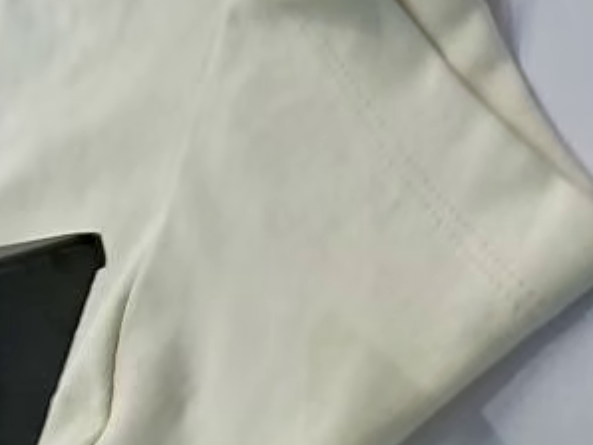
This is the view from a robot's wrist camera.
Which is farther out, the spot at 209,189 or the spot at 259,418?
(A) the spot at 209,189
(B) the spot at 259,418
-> A
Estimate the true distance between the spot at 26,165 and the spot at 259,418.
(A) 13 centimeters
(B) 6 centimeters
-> A
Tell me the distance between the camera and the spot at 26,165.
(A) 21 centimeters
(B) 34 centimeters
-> A
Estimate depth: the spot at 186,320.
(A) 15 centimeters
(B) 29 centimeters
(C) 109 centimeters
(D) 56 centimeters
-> A
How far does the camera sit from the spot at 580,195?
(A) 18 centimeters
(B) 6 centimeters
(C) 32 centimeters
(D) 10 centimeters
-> D
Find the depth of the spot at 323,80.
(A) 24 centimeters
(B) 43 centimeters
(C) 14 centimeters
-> C
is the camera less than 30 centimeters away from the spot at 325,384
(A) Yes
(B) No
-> A
